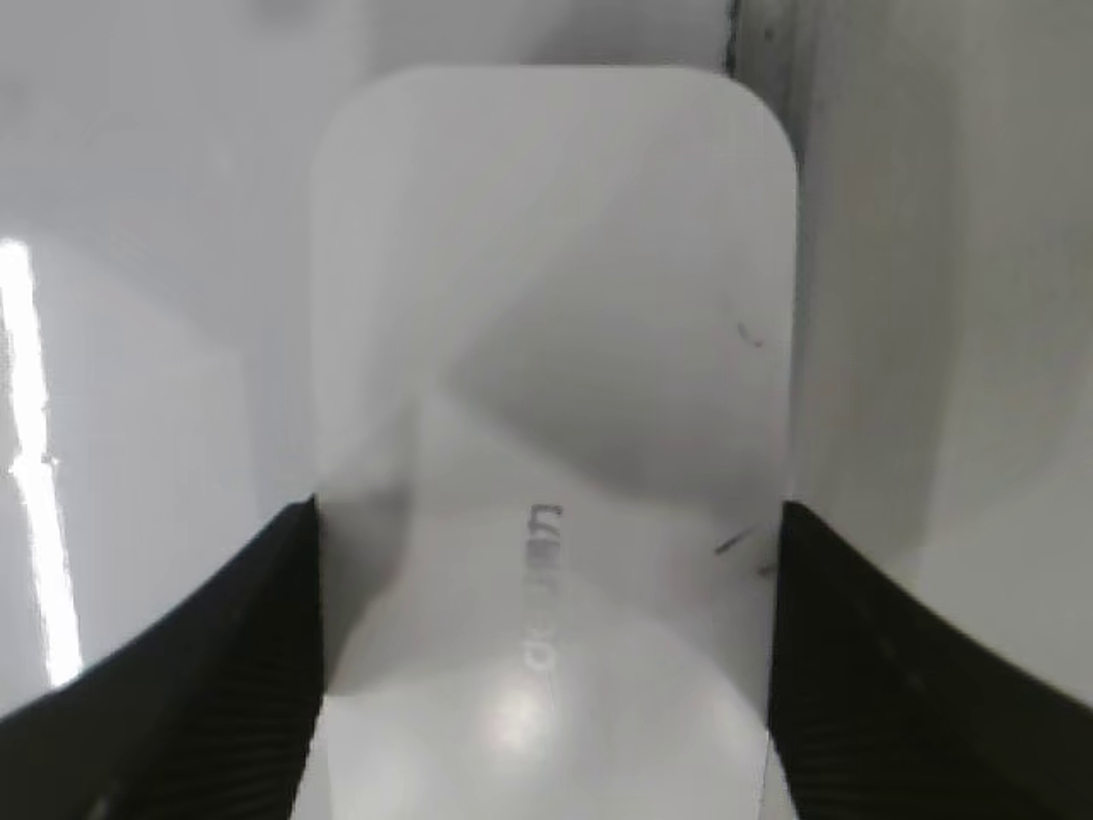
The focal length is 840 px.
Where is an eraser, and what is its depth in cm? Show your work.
Location: (550, 427)
Edges: (316, 442), (786, 442)
Size in the image = 786 − 316 = 470 px
Real size ≈ 6.0 cm
Distance from the camera = focal length × real size ÷ size in the image = 840 × 6.0 ÷ 470 = 10.7 cm
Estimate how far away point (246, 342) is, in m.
0.155
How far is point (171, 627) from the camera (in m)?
0.084
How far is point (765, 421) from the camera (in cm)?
10.5
